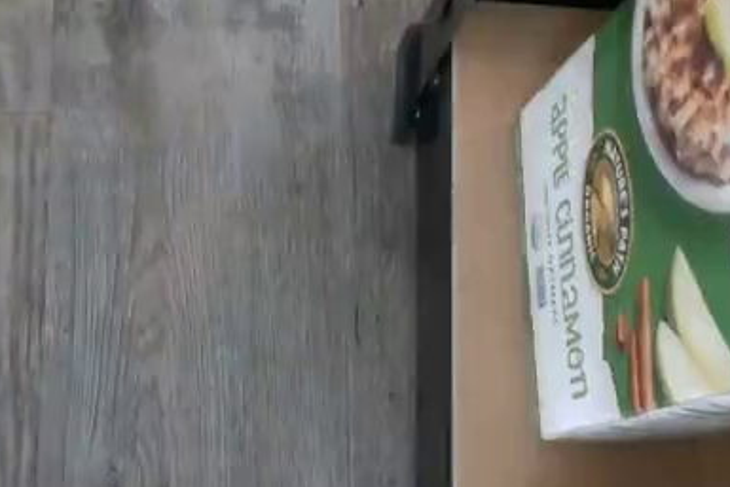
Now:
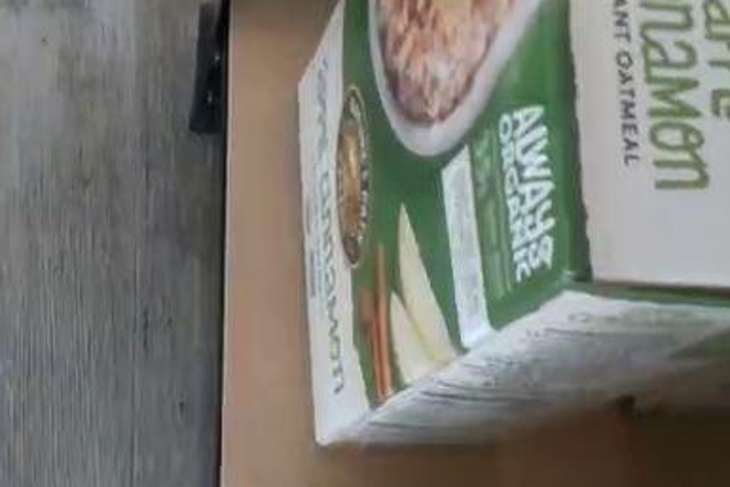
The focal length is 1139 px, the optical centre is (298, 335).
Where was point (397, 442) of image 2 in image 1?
[617, 439]
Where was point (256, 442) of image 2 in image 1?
[485, 435]
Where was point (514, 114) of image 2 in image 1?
out of view
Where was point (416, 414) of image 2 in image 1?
[663, 422]
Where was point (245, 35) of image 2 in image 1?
[466, 64]
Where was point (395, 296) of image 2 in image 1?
[665, 325]
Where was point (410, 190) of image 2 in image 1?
[687, 235]
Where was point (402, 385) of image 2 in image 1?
[668, 403]
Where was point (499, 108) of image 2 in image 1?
out of view
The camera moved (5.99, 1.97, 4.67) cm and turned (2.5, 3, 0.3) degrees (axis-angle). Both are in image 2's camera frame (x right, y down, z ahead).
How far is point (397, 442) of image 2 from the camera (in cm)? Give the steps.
In image 1: (617, 439)
Lens distortion: small
With the camera's turn undone = (617, 439) rotated by (-2.5, -3, -0.3) degrees = (556, 486)
Parallax in x = 556 − 397 = 159 px
Pixels from centre = 556 − 298 = 258 px
Depth = (focal length × move right − pixels from centre × move ahead) / parallax = (1139 × 5.99 − 258 × 4.67) / 159 = (6822.61 − 1204.86) / 159 = 5617.75 / 159 = 35.3 cm
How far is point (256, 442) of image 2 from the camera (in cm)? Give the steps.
In image 1: (485, 435)
Lens distortion: small
With the camera's turn undone = (485, 435) rotated by (-2.5, -3, -0.3) degrees = (426, 484)
Parallax in x = 426 − 256 = 170 px
Pixels from centre = 426 − 298 = 128 px
Depth = (focal length × move right − pixels from centre × move ahead) / parallax = (1139 × 5.99 − 128 × 4.67) / 170 = (6822.61 − 597.76) / 170 = 6224.85 / 170 = 36.6 cm
